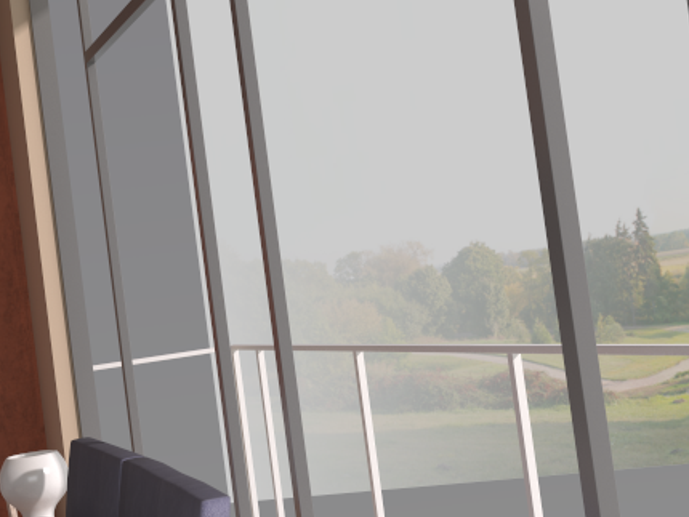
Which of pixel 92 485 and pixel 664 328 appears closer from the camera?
pixel 92 485

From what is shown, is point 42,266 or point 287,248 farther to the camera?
point 287,248

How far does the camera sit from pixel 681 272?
2240 centimetres

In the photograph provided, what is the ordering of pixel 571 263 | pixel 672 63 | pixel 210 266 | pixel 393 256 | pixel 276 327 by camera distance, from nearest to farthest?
pixel 571 263, pixel 276 327, pixel 210 266, pixel 672 63, pixel 393 256

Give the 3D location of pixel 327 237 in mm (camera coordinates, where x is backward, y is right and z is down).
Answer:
(-24387, -285, -361)

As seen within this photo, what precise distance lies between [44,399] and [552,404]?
16.7m

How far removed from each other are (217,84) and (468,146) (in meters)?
4.71

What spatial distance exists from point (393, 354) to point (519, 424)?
19889mm

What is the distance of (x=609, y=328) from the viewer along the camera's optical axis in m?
22.8

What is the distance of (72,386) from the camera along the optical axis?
685 cm

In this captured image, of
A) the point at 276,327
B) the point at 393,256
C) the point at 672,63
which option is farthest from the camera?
the point at 393,256

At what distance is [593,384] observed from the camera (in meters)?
2.24

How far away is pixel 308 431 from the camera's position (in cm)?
2461

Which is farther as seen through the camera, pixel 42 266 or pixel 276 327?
pixel 42 266

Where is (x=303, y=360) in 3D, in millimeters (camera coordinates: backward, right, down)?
(-24599, -697, 1757)

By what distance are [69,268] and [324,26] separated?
17.9 metres

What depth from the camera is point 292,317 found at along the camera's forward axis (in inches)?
971

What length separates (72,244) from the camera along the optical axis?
686 cm

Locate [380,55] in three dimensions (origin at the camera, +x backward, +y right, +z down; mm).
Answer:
(-23964, 612, -3452)

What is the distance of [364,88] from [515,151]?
2.84 meters

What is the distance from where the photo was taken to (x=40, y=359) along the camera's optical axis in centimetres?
722

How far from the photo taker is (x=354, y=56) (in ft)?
79.1

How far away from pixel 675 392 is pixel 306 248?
21.8ft
